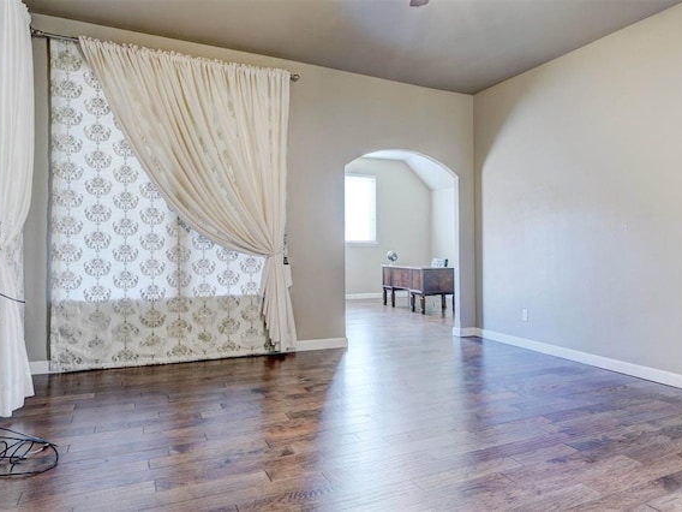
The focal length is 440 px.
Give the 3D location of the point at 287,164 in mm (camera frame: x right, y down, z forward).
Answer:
(-552, -953, 4585)

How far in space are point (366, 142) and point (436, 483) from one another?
376 cm

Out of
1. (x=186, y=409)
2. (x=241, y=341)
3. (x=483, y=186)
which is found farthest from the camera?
(x=483, y=186)

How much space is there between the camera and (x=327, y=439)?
8.03 feet

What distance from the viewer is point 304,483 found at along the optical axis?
1.97 metres

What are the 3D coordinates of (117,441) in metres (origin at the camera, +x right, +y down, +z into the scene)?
(-1.23, 1.02, 2.45)

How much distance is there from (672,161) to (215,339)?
424 centimetres

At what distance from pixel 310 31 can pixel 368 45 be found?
567 millimetres

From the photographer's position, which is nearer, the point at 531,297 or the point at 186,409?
the point at 186,409

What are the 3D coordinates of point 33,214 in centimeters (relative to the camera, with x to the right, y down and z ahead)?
(-257, -35, 374)

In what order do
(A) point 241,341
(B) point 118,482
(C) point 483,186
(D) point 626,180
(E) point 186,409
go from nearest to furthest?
(B) point 118,482 < (E) point 186,409 < (D) point 626,180 < (A) point 241,341 < (C) point 483,186

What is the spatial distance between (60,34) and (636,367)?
5641 mm

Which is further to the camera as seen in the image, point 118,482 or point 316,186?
point 316,186

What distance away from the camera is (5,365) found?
2.83m

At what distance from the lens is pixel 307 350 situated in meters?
4.65

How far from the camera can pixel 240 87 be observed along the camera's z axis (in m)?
4.31

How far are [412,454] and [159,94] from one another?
363 centimetres

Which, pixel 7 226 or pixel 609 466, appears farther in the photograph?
pixel 7 226

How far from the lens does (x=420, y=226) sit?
10.5 metres

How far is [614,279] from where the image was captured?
12.6 ft

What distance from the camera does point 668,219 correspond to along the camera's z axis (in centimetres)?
343

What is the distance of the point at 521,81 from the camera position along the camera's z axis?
4.79m

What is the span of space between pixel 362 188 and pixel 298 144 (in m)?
5.39
